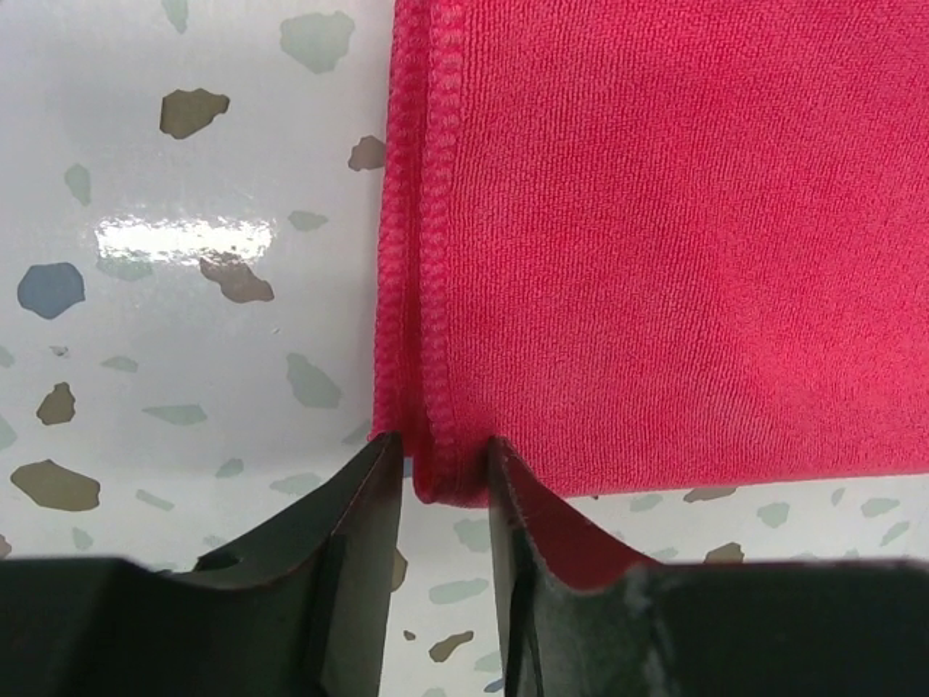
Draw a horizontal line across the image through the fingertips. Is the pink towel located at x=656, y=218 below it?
no
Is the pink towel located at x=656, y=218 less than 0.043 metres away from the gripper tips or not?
no
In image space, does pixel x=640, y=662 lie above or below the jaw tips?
below
